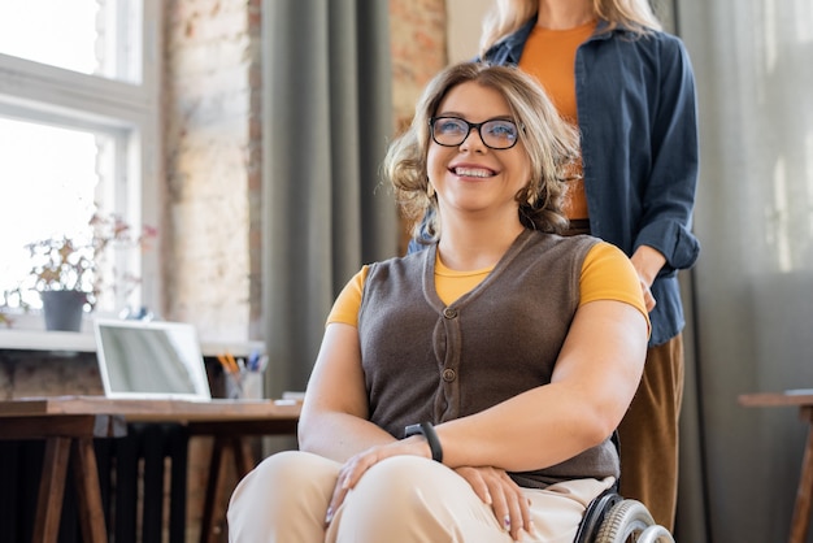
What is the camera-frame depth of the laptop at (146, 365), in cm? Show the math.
Opposite edges: (97, 358), (203, 361)
Physical size across the line of sight ≈ 25.7 cm
Size in the image = √((203 − 97)² + (361 − 358)²) = 106 px
Focal length ≈ 1120 px
Depth = focal length × physical size / size in the image = 1120 × 25.7 / 106 = 271.5 cm
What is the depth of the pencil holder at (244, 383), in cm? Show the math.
Opposite edges: (225, 384), (264, 385)
Physical size across the line of sight ≈ 10.2 cm
Size in the image = √((264 − 225)² + (385 − 384)²) = 39 px
Depth = focal length × physical size / size in the image = 1120 × 10.2 / 39 = 292.9 cm
